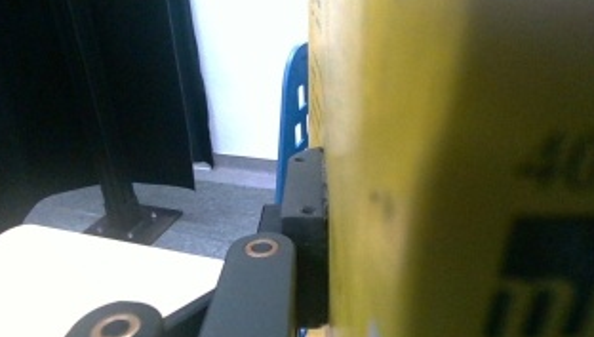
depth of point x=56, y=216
Roughly 187 cm.

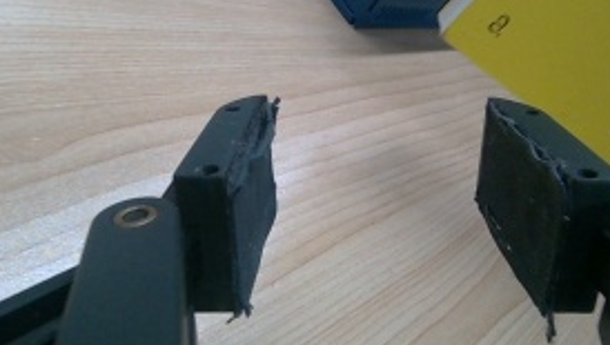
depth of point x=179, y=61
Roughly 22 cm.

